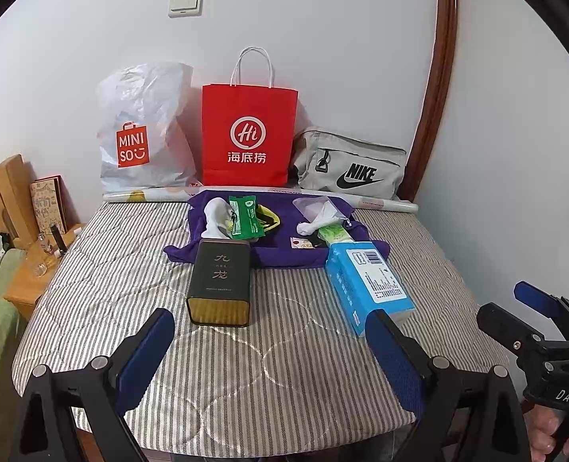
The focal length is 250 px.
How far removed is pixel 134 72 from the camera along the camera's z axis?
38.6 cm

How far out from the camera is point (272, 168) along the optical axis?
0.621 metres

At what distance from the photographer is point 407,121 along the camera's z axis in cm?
71.8

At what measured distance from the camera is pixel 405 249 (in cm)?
53.7

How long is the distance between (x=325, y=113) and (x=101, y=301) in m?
0.725

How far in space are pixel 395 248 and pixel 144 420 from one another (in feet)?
1.881

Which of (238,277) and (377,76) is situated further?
(377,76)

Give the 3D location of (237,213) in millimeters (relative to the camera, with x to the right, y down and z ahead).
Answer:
(-87, -32, 443)

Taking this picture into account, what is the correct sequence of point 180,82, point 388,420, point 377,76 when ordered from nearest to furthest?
point 388,420 → point 180,82 → point 377,76

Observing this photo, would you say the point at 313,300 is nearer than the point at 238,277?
No

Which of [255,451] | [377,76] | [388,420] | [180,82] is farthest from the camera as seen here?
[377,76]

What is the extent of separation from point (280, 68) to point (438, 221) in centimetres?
69.2

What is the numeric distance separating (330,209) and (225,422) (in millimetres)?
457

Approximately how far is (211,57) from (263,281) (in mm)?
578

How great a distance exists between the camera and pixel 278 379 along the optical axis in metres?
0.261

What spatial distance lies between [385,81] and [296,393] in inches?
32.71

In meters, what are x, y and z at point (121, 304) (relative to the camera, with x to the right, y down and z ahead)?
(-0.247, 0.110, 0.300)

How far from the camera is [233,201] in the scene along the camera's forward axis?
469 millimetres

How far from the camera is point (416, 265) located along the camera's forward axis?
491 mm

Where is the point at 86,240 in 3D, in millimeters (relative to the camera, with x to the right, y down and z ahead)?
(-417, 15, 392)

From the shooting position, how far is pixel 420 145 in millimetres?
742

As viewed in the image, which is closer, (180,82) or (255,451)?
(255,451)

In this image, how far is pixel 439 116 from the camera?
0.654 m
